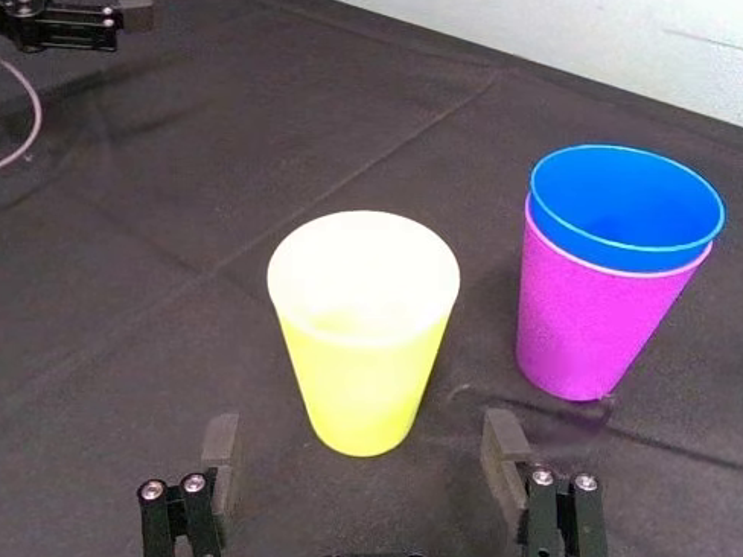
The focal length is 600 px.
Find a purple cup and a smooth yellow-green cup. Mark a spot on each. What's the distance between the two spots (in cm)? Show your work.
Purple cup: pixel (586, 317), depth: about 21.4 cm
Smooth yellow-green cup: pixel (364, 283), depth: about 23.4 cm
Difference across the image: about 7.9 cm
Depth difference = 23.4 - 21.4 = 2.0 cm
Total distance = sqrt(difference across the image^2 + depth difference^2) = sqrt(7.9^2 + 2.0^2) = 8.1 cm
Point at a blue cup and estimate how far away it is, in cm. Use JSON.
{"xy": [625, 207], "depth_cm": 24.3}
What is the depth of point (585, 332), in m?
0.22
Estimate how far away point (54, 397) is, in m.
0.27
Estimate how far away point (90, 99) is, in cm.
47.8
